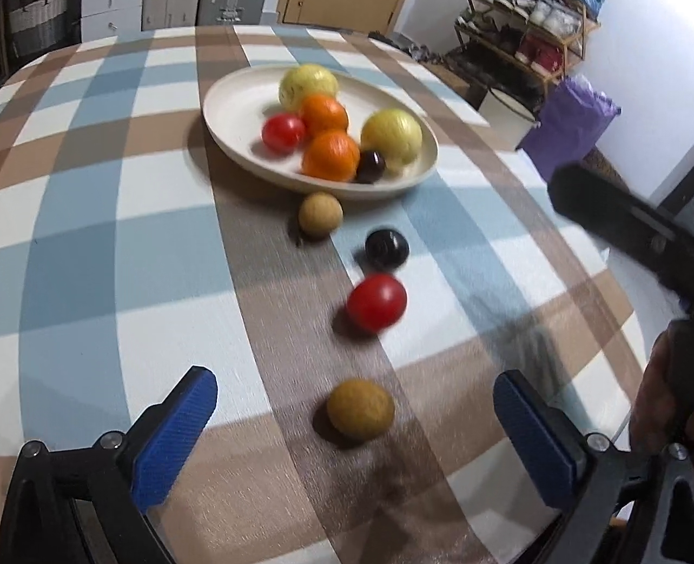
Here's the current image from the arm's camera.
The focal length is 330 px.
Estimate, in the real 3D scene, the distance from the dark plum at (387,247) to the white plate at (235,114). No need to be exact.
around 20 centimeters
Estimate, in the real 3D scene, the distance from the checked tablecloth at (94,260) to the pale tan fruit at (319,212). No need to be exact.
around 15 centimeters
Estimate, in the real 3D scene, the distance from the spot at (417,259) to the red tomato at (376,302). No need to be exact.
around 8 centimeters
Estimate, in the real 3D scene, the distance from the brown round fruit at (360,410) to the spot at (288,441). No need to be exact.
around 4 centimeters
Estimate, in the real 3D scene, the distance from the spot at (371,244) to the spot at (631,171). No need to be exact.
around 173 centimeters
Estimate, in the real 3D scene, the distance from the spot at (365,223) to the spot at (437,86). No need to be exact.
around 41 centimeters
